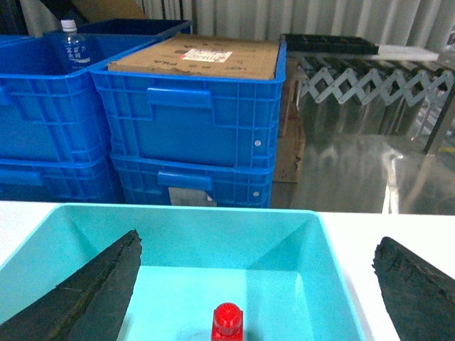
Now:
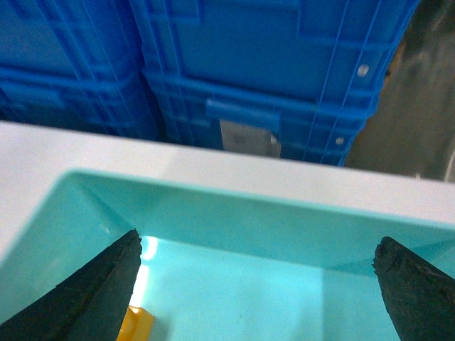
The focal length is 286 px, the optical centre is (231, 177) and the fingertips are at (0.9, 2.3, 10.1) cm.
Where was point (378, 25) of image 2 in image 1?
[259, 116]
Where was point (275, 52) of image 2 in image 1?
[202, 135]
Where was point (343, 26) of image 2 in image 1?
[239, 117]
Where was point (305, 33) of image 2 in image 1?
[218, 123]
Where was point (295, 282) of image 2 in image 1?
[225, 281]
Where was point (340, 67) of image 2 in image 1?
[243, 142]
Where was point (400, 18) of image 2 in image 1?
[269, 112]
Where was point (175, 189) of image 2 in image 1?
[143, 214]
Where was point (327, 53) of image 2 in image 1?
[233, 134]
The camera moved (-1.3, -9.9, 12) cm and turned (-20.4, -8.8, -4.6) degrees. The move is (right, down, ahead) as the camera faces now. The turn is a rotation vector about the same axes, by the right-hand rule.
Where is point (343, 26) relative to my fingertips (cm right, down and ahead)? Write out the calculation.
In image 1: (239, 117)
Lens distortion: small
Without the rotation = (239, 117) rotated by (20.4, 8.8, 4.6) degrees = (299, -3)
Shift in x = 299 − 343 = -44 px
Pixels from centre = 299 − 231 = 68 px
Depth = (focal length × move right − pixels from centre × move ahead) ÷ shift = (286 × (-1.3) − 68 × 12) ÷ (-44) = (-371.8 − 816) ÷ (-44) = -1187.8 ÷ (-44) = 27.0 cm
Right of the camera ≈ 10.7 cm
Down from the camera ≈ -14.5 cm
From the fingertips = (right, down, depth) − fingertips = (10.7, -14.5, 27.0) − (0.9, 2.3, 10.1) = (9.8, -16.8, 16.9) cm
Would the fingertips close on that exact spot? no
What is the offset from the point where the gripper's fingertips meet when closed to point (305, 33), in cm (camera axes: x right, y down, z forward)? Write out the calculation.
In image 1: (218, 123)
Lens distortion: small
Without the rotation = (218, 123) rotated by (20.4, 8.8, 4.6) degrees = (274, 5)
Shift in x = 274 − 305 = -31 px
Pixels from centre = 274 − 231 = 43 px
Depth = (focal length × move right − pixels from centre × move ahead) ÷ shift = (286 × (-1.3) − 43 × 12) ÷ (-31) = (-371.8 − 516) ÷ (-31) = -887.8 ÷ (-31) = 28.6 cm
Right of the camera ≈ 7.5 cm
Down from the camera ≈ -14.6 cm
From the fingertips = (right, down, depth) − fingertips = (7.5, -14.6, 28.6) − (0.9, 2.3, 10.1) = (6.6, -16.9, 18.5) cm
Would the fingertips close on that exact spot? no
